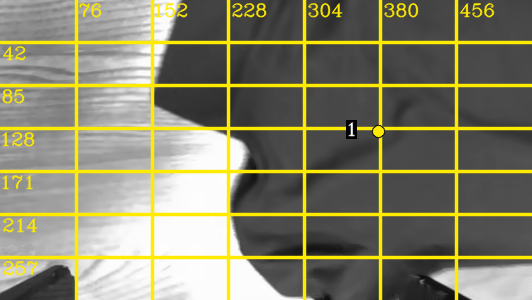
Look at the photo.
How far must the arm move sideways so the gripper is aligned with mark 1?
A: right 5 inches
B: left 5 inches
A
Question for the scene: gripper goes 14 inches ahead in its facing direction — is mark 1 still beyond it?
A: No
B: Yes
A
